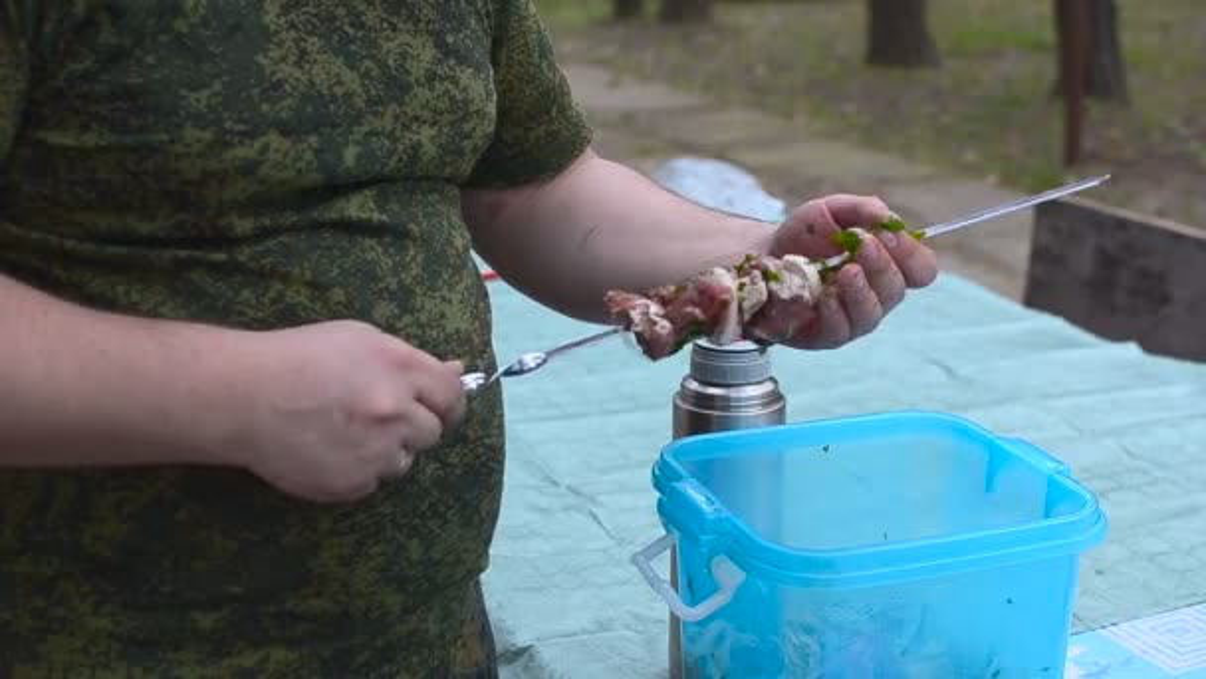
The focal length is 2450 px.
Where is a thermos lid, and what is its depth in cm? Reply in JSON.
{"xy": [728, 364], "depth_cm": 175.7}
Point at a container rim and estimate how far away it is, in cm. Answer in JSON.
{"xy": [871, 558], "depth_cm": 147.9}
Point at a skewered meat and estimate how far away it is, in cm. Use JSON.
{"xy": [723, 304], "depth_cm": 148.0}
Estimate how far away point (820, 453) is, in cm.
167.7
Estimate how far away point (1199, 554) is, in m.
2.168
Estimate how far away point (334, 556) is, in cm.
136.4
